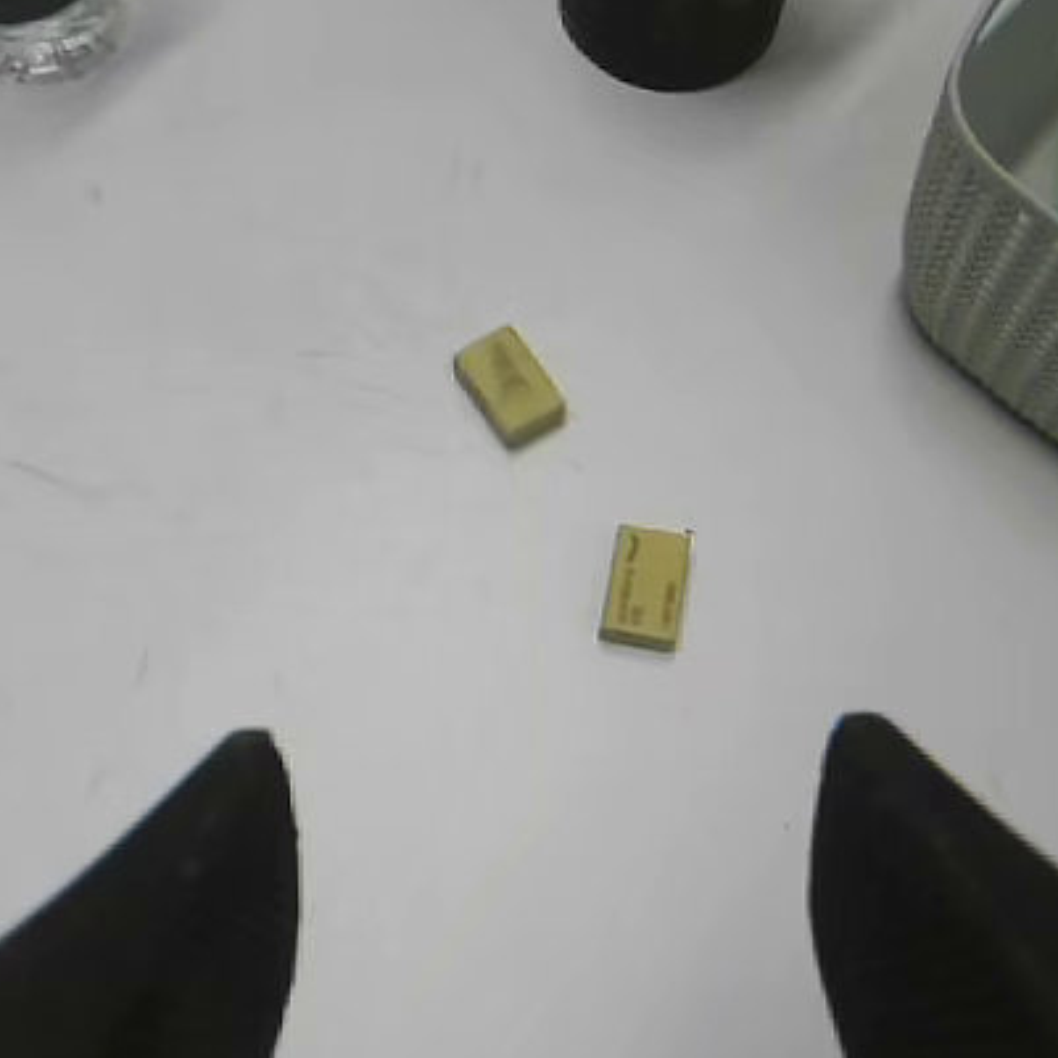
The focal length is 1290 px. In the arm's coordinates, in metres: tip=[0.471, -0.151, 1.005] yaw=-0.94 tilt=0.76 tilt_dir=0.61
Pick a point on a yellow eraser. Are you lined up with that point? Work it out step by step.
Yellow eraser: pixel (502, 375)
Going straight down, the gripper lands at: (533, 941)
Offset right in the image ≈ -0.008 m
Offset up in the image ≈ 0.157 m
Image right, in the arm's axes = (cos(yaw), sin(yaw)) = (cos(-0.94), sin(-0.94)) = (0.590, -0.808)
Image up, in the arm's axes = (-sin(yaw), cos(yaw)) = (0.808, 0.590)
Move = offset right * image right + offset up * image up = -0.008 * (0.590, -0.808) + 0.157 * (0.808, 0.590) = (0.122, 0.099) m
New position = tip + move = (0.471, -0.151) + (0.122, 0.099) = (0.593, -0.052) m
Distance to move = sqrt(0.122^2 + 0.099^2) = 0.157 m
Lined up (within 0.02 m)? 0.157 >= 0.02, so no
